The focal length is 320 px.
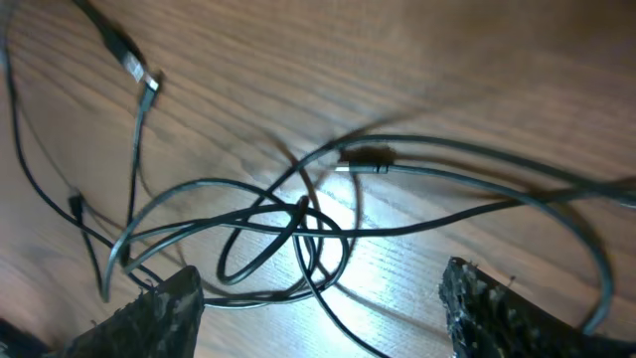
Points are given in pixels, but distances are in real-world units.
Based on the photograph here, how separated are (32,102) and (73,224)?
0.407ft

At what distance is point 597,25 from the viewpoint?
14.7cm

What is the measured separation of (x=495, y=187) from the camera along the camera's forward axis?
180 millimetres

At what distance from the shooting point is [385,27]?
17.9cm

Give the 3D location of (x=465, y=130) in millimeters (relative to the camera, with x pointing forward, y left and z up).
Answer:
(180, -84, 26)

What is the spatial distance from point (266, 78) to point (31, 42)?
9.16 inches

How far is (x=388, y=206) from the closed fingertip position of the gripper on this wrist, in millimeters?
125

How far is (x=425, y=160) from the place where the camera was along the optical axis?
19.2 centimetres

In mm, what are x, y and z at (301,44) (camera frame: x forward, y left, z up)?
(198, 8, 82)

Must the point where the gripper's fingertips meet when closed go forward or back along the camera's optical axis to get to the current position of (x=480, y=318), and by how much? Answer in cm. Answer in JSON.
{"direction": "back", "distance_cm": 1.9}

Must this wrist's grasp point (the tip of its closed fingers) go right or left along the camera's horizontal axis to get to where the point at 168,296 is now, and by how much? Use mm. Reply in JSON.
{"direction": "left", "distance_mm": 34}

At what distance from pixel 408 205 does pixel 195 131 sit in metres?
0.17

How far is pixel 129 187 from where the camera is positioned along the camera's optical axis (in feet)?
0.95

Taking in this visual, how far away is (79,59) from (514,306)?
1.096ft

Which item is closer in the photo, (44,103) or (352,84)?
(352,84)

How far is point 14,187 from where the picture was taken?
358mm

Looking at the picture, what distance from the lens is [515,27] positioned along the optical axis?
0.519 feet

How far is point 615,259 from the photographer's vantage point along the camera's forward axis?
17.2cm

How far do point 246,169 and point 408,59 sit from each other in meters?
0.13

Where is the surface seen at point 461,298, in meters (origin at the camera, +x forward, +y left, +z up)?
(0.085, -0.039, -0.032)

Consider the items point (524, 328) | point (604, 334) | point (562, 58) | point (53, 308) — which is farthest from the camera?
point (53, 308)

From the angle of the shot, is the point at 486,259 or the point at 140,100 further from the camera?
the point at 140,100

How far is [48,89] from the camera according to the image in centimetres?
29.0

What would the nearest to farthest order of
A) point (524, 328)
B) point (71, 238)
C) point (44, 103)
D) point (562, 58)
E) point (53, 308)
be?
point (524, 328) < point (562, 58) < point (44, 103) < point (71, 238) < point (53, 308)

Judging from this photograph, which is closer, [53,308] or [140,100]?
[140,100]

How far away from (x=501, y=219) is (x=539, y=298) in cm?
5.6

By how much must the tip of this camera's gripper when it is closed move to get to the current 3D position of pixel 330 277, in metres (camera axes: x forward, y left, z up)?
(0.147, -0.012, -0.040)
